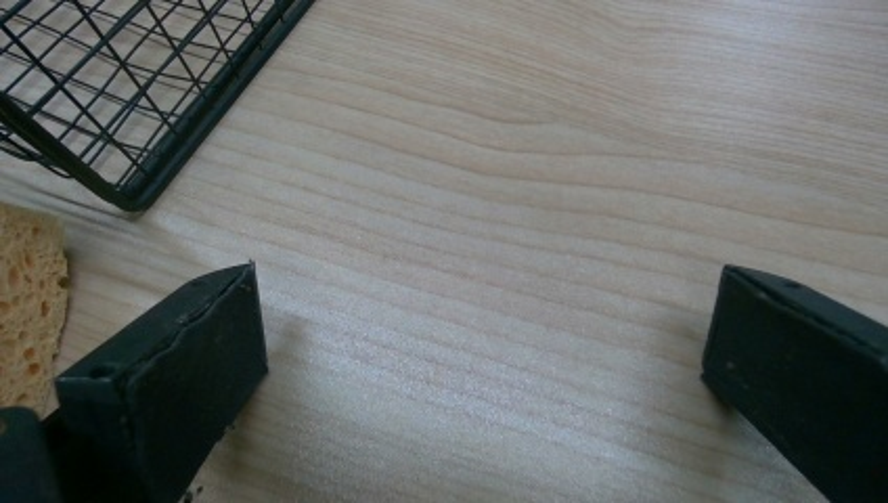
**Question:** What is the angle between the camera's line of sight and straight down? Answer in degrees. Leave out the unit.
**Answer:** 26

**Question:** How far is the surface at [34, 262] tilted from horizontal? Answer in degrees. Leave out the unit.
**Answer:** 85

